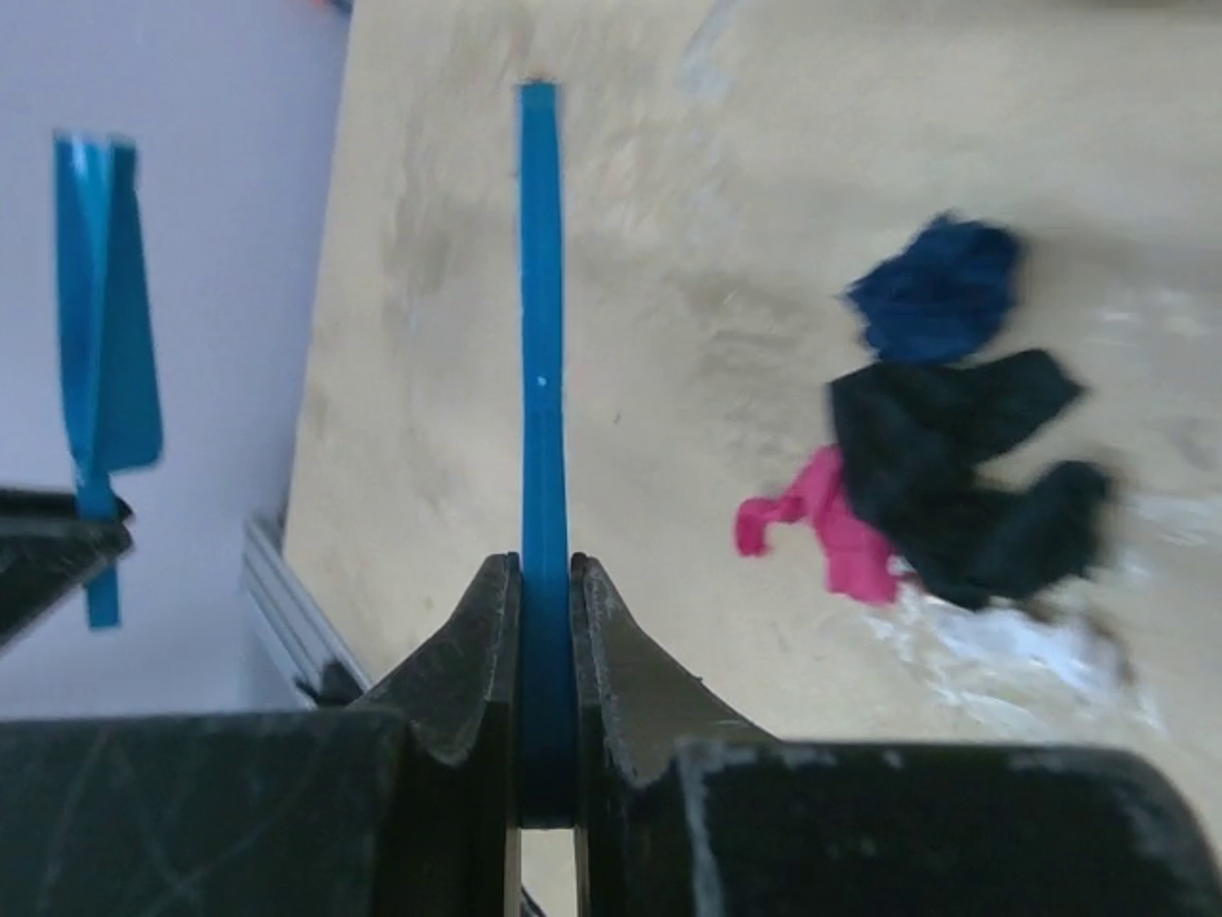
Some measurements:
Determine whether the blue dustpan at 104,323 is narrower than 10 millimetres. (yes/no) No.
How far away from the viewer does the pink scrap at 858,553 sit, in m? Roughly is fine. In this image, the depth of the pink scrap at 858,553 is roughly 0.27 metres.
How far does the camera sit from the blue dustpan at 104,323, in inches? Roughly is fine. The depth of the blue dustpan at 104,323 is 10 inches.
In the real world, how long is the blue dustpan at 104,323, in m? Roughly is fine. A ruler laid along the blue dustpan at 104,323 would read about 0.10 metres.
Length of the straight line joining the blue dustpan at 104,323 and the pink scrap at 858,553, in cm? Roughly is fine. Measured point to point, the blue dustpan at 104,323 and the pink scrap at 858,553 are 24 centimetres apart.
